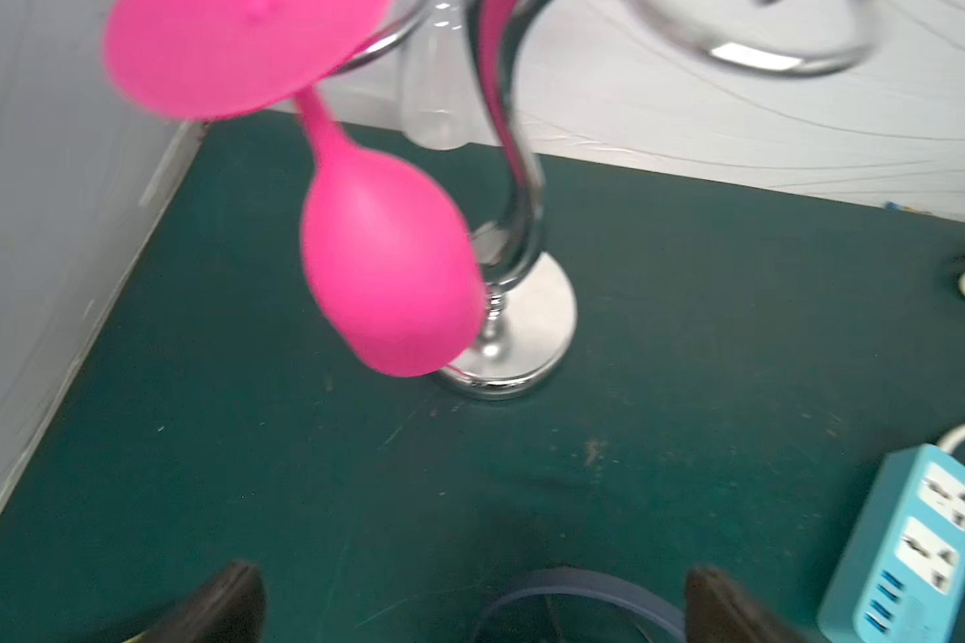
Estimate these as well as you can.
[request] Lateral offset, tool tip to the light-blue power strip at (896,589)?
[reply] right 0.276 meters
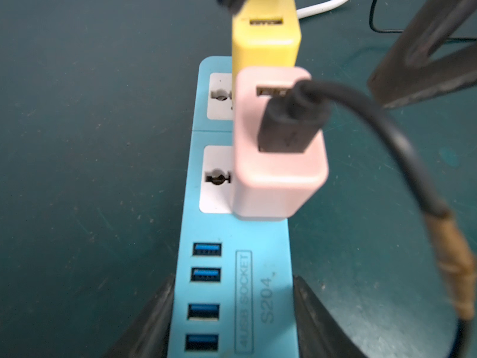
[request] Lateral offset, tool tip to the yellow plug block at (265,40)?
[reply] right 0.011 meters
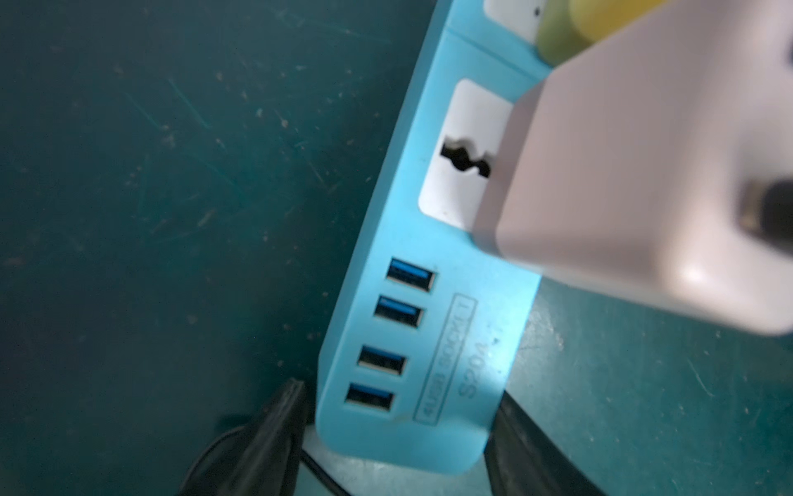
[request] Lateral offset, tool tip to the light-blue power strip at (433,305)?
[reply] right 0.011 meters
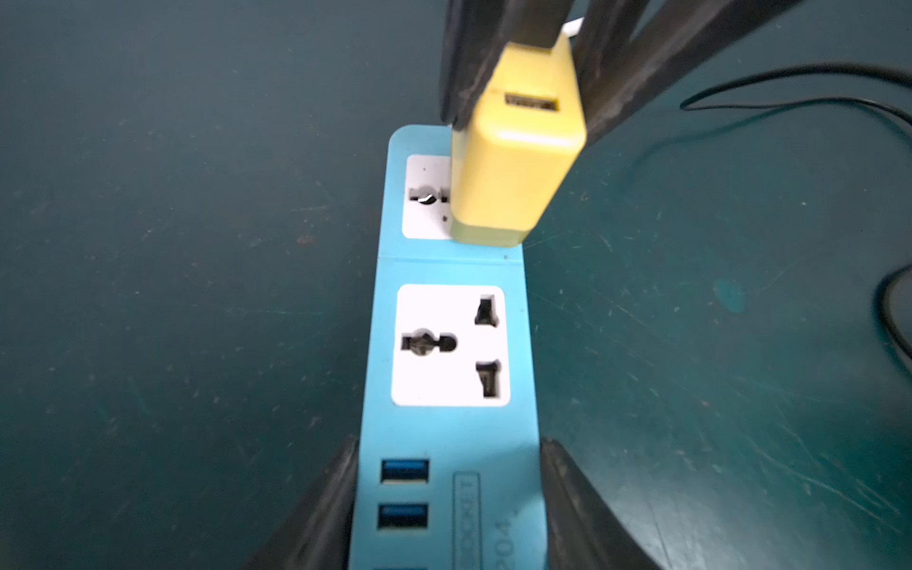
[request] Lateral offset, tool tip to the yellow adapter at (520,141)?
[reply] right 0.014 meters
